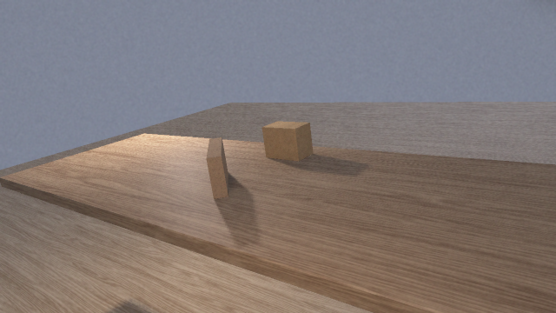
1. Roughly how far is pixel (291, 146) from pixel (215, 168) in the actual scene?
About 9.7 inches.
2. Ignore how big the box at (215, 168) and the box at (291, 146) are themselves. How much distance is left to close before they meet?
About 4.7 inches.
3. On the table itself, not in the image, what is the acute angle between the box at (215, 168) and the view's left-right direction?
About 83 degrees.
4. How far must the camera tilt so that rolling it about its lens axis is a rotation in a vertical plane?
About 17 degrees.
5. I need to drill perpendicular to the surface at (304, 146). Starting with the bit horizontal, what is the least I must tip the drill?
About 0 degrees.
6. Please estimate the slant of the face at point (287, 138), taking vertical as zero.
About 0 degrees.
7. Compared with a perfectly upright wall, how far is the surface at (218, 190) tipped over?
About 0 degrees.
